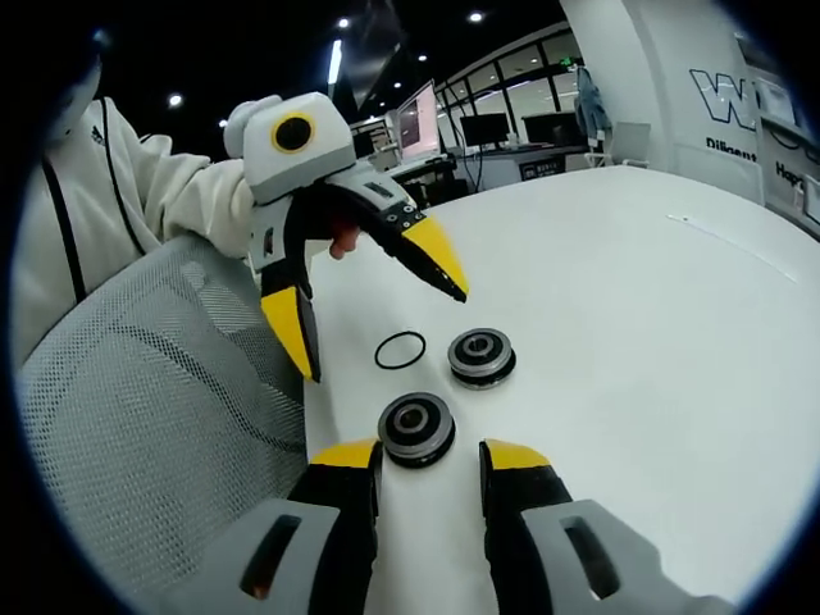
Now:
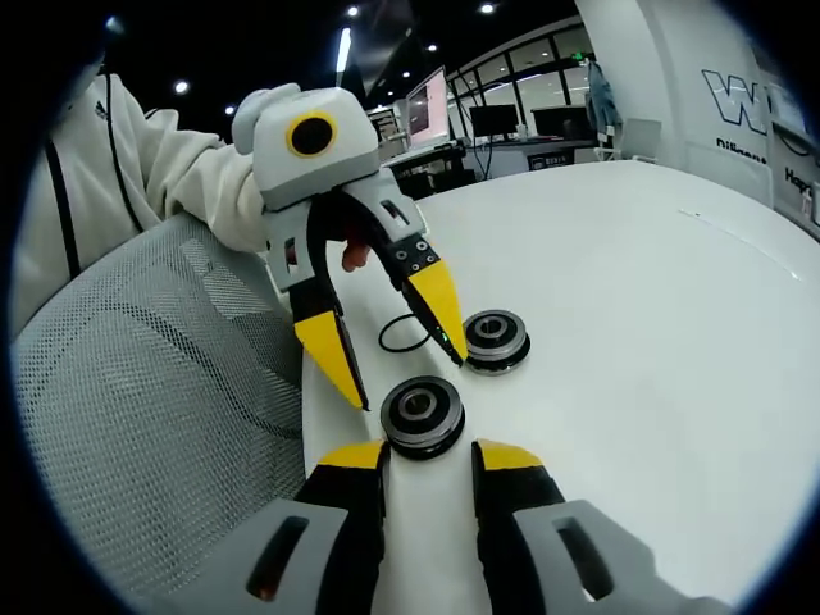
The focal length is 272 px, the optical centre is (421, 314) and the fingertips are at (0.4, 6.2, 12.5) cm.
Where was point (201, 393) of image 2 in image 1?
[205, 409]
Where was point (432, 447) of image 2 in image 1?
[425, 457]
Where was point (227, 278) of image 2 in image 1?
[223, 293]
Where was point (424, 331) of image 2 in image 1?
[416, 349]
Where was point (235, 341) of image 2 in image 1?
[235, 358]
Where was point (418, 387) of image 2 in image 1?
[411, 403]
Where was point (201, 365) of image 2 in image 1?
[207, 385]
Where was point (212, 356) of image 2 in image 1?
[216, 375]
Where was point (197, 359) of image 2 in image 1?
[204, 379]
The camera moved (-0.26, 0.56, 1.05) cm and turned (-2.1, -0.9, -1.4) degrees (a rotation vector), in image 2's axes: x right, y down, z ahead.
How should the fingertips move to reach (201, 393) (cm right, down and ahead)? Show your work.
Same point in image 1: (205, 409)
Lens distortion: too large to triangulate
Depth ≈ 13.8 cm
Right of the camera ≈ -15.4 cm
Down from the camera ≈ 5.5 cm
Offset = (right, down, depth) - fingertips = (-15.4, 5.5, 13.8) - (0.4, 6.2, 12.5) = (-15.8, -0.7, 1.3) cm
If I closed now, would that point be between the fingertips? no
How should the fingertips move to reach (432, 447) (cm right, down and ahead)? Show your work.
Same point in image 1: (425, 457)
Lens distortion: small
Without the rotation = (425, 457) rotated by (2.1, 0.9, 1.4) degrees = (426, 445)
Disparity in x = 426 - 432 = -6 px, too small to triangulate
Depth ≈ 11.5 cm
Right of the camera ≈ 0.5 cm
Down from the camera ≈ 6.1 cm
Offset = (right, down, depth) - fingertips = (0.5, 6.1, 11.5) - (0.4, 6.2, 12.5) = (0.1, -0.1, -1.0) cm
If I closed now, would that point be between the fingertips? yes
